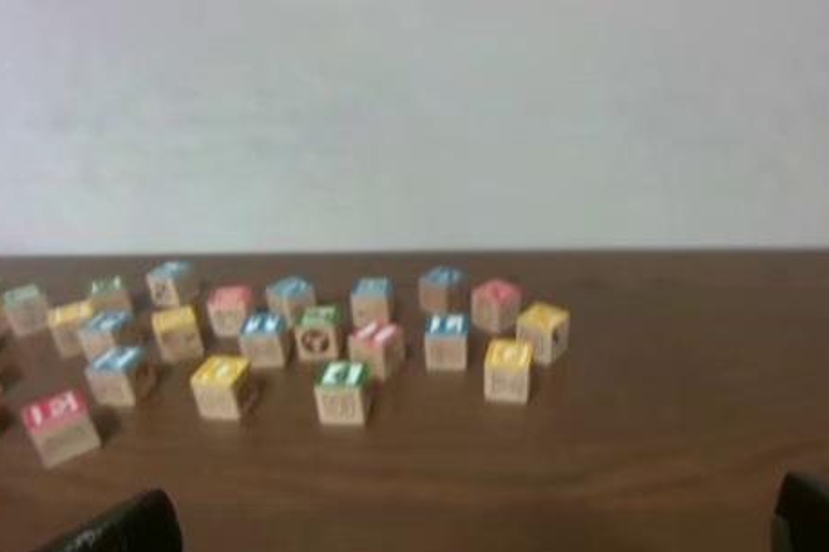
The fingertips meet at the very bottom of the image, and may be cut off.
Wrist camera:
<question>What's the left-right separation from the fingertips to the block at [57, 418]? Report lengths in mm.</question>
<answer>left 243 mm</answer>
<question>What advance is still needed to bring the fingertips level with the block at [57, 418]? Report lengths in mm.</question>
<answer>around 217 mm</answer>
